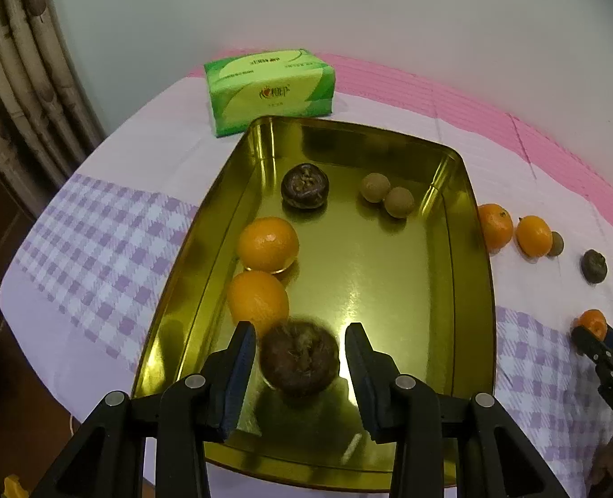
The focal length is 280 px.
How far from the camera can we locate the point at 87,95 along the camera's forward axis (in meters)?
0.637

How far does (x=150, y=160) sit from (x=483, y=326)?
0.326 meters

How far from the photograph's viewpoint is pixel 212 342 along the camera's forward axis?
16.1cm

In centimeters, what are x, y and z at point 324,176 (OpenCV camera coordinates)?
(1.5, -5.7, 21.1)

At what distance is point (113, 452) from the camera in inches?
1.61

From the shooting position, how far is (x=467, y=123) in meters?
0.314

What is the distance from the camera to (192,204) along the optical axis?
0.218 m

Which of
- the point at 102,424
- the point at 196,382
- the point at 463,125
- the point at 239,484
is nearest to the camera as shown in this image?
the point at 102,424

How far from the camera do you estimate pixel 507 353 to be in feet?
0.503

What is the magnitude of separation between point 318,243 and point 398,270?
6.2 cm

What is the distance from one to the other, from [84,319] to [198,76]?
410 mm

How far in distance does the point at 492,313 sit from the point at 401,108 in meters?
0.294

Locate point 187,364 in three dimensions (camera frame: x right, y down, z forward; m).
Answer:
(-0.074, 0.071, 0.149)

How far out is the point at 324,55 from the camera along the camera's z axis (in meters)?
0.410

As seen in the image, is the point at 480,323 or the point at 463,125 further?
the point at 463,125

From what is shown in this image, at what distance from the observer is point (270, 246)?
16.4 cm

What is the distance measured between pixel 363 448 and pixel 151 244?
21.1 cm

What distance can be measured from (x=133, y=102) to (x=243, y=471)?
923mm

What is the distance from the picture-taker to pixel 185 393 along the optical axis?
0.221 feet

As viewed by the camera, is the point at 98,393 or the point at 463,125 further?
the point at 463,125

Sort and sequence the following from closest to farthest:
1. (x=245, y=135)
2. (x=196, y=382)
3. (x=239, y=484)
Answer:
(x=196, y=382), (x=239, y=484), (x=245, y=135)

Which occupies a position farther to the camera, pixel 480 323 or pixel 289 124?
pixel 289 124

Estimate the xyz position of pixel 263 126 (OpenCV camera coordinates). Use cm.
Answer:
(-3.6, -10.2, 21.2)
